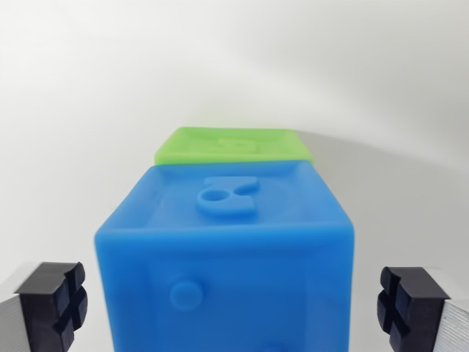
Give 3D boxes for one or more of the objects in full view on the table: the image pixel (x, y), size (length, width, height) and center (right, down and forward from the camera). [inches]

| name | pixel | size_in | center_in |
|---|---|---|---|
| green toy block | [187, 145] | [2.1, 0.2, 2.0] | [0.0, -0.5, 5.8] |

